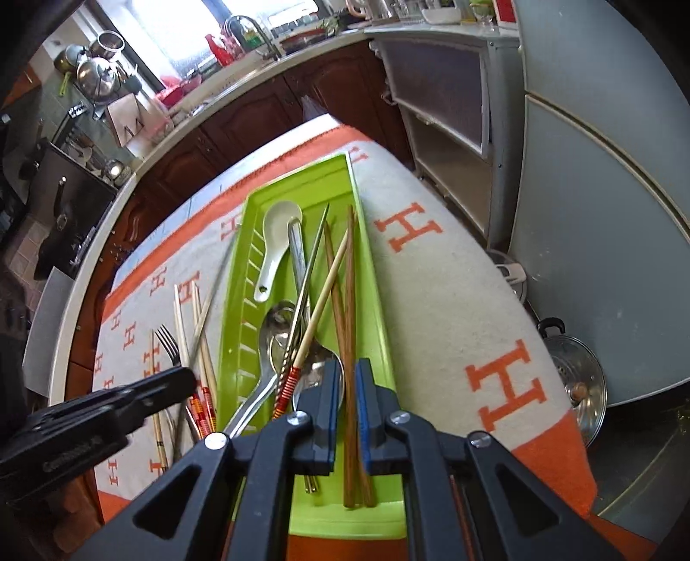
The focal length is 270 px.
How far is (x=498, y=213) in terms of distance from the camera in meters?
0.64

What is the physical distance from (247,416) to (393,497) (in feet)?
0.36

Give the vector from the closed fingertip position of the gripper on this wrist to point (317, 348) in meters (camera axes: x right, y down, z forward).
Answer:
(-0.022, 0.000, 0.058)

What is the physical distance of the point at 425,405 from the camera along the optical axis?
0.15 m

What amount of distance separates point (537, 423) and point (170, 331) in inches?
15.06

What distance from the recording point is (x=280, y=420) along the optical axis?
77 mm

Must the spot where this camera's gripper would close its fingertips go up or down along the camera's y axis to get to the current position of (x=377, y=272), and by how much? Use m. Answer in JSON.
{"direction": "up", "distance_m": 0.056}

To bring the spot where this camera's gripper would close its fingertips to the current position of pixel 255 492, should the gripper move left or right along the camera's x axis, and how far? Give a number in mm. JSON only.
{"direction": "left", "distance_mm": 23}

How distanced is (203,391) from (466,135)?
0.76m

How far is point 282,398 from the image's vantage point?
0.17m

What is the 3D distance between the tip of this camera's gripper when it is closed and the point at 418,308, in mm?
78

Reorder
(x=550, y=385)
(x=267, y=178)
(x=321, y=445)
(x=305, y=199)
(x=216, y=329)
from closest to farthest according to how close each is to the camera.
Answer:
(x=321, y=445) < (x=550, y=385) < (x=216, y=329) < (x=305, y=199) < (x=267, y=178)

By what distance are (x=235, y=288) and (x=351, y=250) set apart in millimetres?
101

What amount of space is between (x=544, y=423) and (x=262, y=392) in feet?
0.63

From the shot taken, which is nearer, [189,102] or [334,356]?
[334,356]

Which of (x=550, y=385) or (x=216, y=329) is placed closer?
(x=550, y=385)

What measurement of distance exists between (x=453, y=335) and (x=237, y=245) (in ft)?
0.63

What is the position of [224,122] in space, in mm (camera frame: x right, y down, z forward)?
(-461, -666, 759)

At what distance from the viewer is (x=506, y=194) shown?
0.58 meters

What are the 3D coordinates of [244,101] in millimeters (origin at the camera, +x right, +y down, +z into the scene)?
(-376, -725, 721)

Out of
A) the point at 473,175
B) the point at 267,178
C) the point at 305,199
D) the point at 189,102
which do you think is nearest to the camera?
the point at 305,199

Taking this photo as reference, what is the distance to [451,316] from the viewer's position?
0.17 m

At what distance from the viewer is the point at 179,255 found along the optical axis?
1.181 ft

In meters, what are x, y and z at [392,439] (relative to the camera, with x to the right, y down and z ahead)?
(0.015, 0.045, 0.074)

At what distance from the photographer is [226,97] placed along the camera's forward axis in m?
0.68

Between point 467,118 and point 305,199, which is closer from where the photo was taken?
point 305,199

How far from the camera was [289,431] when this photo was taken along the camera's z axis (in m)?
0.07
